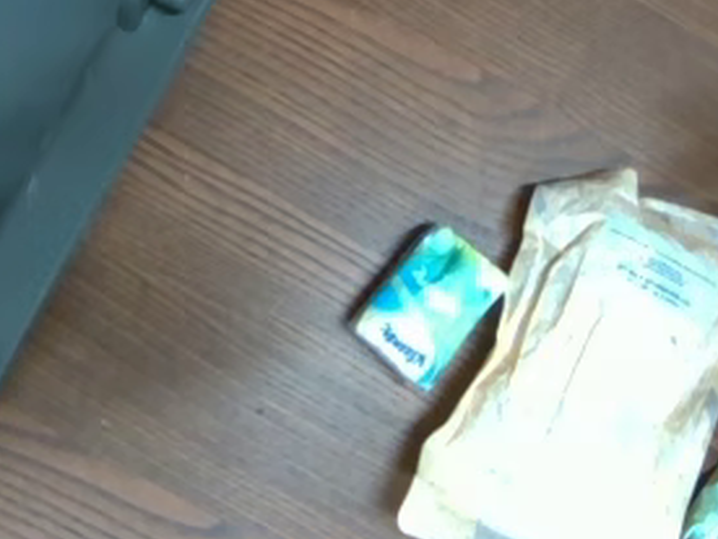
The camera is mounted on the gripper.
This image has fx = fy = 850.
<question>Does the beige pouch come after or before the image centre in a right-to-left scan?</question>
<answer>before</answer>
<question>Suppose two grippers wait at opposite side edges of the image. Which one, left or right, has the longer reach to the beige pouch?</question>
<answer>left</answer>
